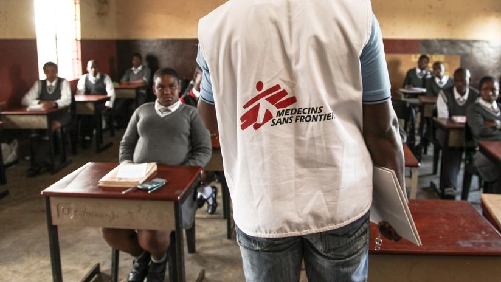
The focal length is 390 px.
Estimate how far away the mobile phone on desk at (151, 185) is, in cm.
188.7
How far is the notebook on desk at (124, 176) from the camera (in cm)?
196.4
